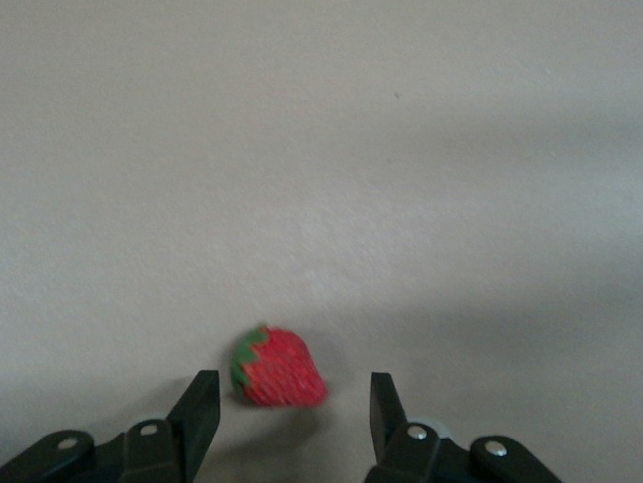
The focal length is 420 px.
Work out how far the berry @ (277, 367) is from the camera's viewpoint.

I'd estimate 164 millimeters.

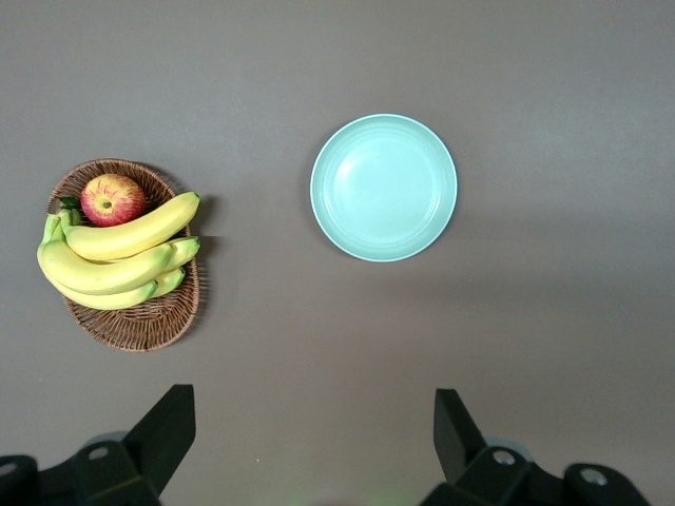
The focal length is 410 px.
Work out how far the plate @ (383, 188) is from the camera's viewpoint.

I'd estimate 570 millimeters.

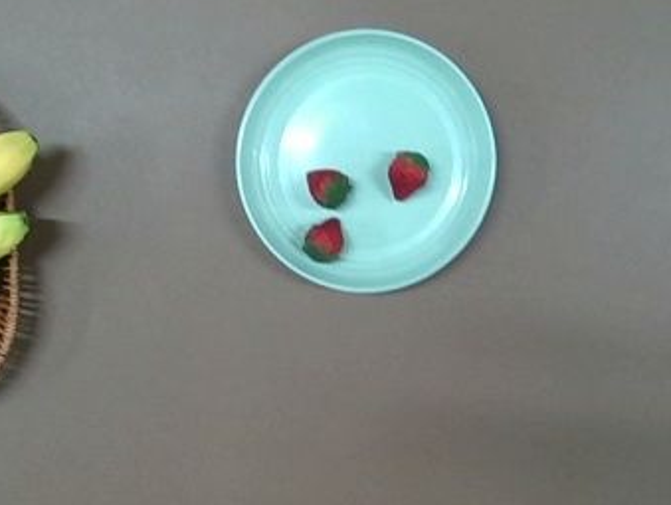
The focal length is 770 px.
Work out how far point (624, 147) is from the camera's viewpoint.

I'd estimate 612 millimeters.

